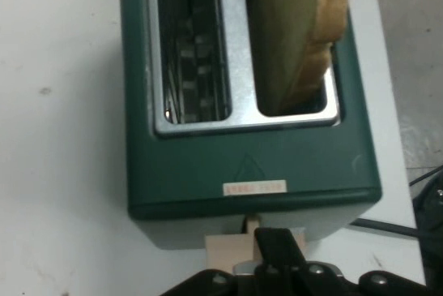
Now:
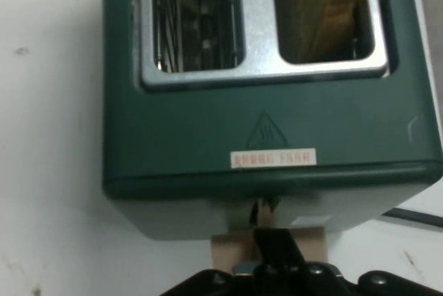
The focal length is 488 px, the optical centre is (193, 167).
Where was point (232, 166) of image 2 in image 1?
[224, 194]
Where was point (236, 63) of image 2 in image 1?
[226, 114]
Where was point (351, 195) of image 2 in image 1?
[315, 213]
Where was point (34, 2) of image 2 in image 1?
[55, 48]
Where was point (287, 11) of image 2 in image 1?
[266, 67]
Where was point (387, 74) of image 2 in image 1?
[338, 122]
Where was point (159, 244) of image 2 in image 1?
[167, 253]
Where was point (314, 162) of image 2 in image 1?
[285, 190]
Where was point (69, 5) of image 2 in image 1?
[85, 50]
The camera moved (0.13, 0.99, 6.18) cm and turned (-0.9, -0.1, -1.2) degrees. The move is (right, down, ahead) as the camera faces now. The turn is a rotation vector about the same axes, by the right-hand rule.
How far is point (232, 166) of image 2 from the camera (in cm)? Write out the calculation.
Same point in image 1: (224, 194)
Lens distortion: small
Without the rotation = (224, 194) rotated by (0.9, 0.1, 1.2) degrees = (224, 187)
Shift in y = 187 − 166 = 21 px
Pixels from centre = 187 − 167 = 20 px
Depth = (focal length × move down − pixels from centre × move ahead) ÷ shift = (488 × 0.99 − 20 × 6.18) ÷ 21 = (483.12 − 123.6) ÷ 21 = 359.52 ÷ 21 = 17.1 cm
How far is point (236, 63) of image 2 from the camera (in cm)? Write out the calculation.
Same point in image 1: (226, 114)
Lens distortion: small
Without the rotation = (226, 114) rotated by (0.9, 0.1, 1.2) degrees = (228, 107)
Shift in y = 107 − 63 = 44 px
Pixels from centre = 107 − 167 = -60 px
Depth = (focal length × move down − pixels from centre × move ahead) ÷ shift = (488 × 0.99 − (-60) × 6.18) ÷ 44 = (483.12 − (-370.8)) ÷ 44 = 853.92 ÷ 44 = 19.4 cm
